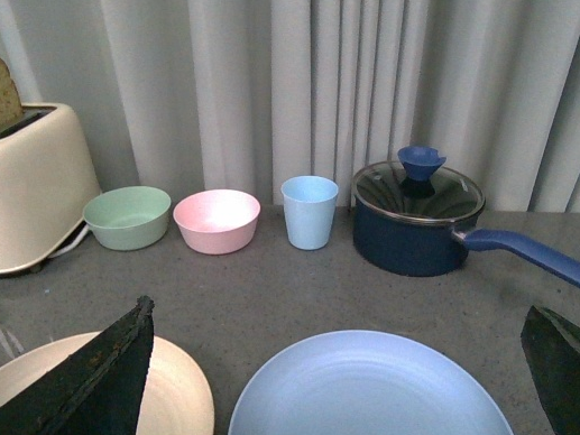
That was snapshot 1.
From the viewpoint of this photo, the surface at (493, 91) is 61.8 cm away.
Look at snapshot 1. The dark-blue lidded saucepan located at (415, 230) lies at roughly 52.1 cm from the camera.
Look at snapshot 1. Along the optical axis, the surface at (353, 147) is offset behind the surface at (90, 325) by 16.7 cm.
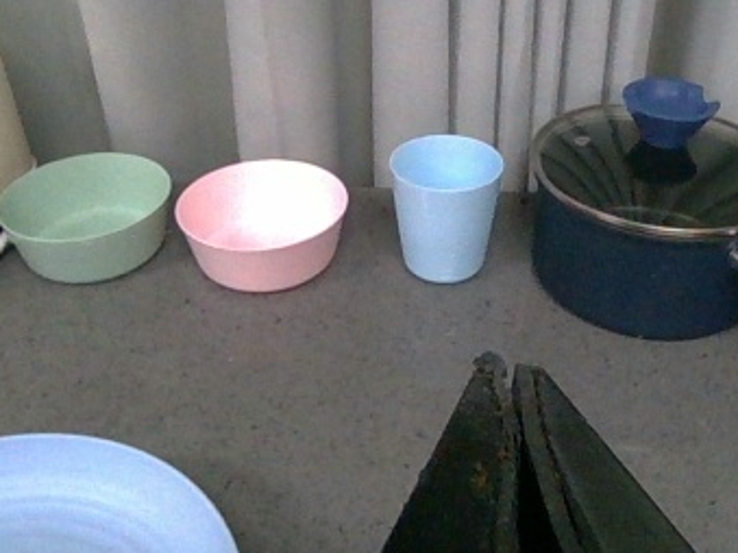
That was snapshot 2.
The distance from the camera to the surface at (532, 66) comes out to 61.9 cm.
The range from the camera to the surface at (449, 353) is 54.2 cm.
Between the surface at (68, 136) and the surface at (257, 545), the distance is 44.0 cm.
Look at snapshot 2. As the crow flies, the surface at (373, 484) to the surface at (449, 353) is 11.2 cm.
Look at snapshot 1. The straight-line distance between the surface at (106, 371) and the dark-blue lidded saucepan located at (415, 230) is 47.7 cm.
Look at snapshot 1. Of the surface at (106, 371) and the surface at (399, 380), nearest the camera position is the surface at (106, 371).
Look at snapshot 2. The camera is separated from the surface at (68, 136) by 73.8 cm.
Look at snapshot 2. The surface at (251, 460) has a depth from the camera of 47.7 cm.
